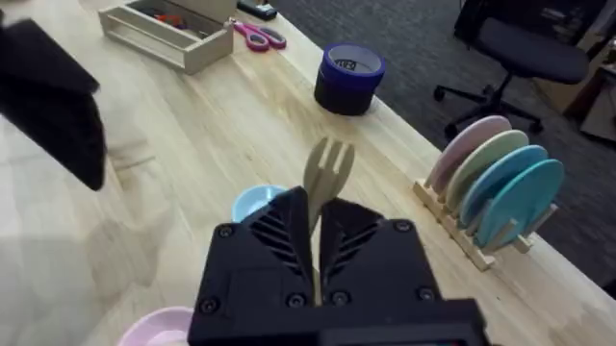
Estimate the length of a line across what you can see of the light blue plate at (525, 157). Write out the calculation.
Actual span ~ 10.2 cm
Edges: (459, 213), (538, 145)
Span in the image = sqrt((538 - 459)**2 + (213 - 145)**2) = 104 px
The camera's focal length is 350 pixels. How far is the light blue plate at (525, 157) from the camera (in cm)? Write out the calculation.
Depth = focal length * actual span / span in the image = 350 * 10.2 / 104 = 34.3 cm
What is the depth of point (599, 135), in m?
2.282
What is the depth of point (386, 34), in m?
2.839
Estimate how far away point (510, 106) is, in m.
2.139
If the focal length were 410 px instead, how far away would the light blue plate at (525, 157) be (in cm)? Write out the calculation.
Depth = focal length * actual span / span in the image = 410 * 10.2 / 104 = 40.2 cm
